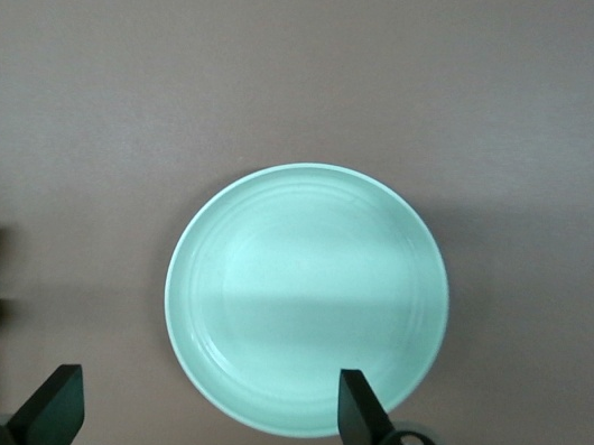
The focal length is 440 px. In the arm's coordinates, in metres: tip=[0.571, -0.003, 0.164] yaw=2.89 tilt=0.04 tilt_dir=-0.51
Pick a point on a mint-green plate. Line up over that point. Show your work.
Mint-green plate: pixel (306, 275)
Where the gripper would land: (233, 294)
Offset right in the image ≈ 0.055 m
Offset up in the image ≈ 0.014 m
Image right, in the arm's axes = (cos(yaw), sin(yaw)) = (cos(2.89), sin(2.89)) = (-0.969, 0.249)
Image up, in the arm's axes = (-sin(yaw), cos(yaw)) = (-0.249, -0.969)
Move = offset right × image right + offset up × image up = 0.055 × (-0.969, 0.249) + 0.014 × (-0.249, -0.969) = (-0.057, 0.000) m
New position = tip + move = (0.571, -0.003) + (-0.057, 0.000) = (0.514, -0.003) m
Distance to move = √((-0.057)² + 0.000²) = 0.057 m
Lined up before the move (within 0.02 m)? 0.057 ≥ 0.02, so no
